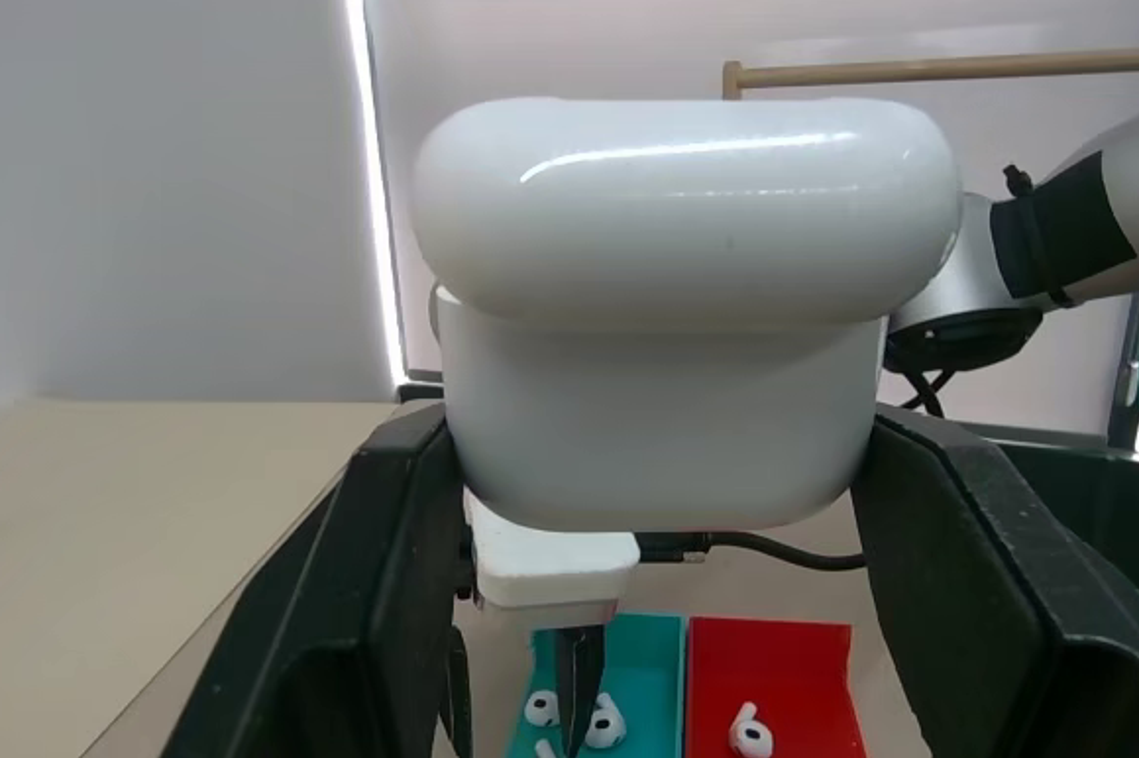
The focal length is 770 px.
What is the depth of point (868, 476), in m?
0.10
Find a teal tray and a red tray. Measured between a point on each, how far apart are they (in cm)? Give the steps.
Teal tray: at (643, 680), depth ≈ 34.7 cm
Red tray: at (782, 668), depth ≈ 34.5 cm
Gap across the image ≈ 6.3 cm
Depth gap = 34.7 − 34.5 = 0.2 cm
Straight-line distance = √(gap across the image² + depth gap²) = √(6.3² + 0.2²) = 6.3 cm
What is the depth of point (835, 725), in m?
0.32
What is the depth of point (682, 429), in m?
0.09
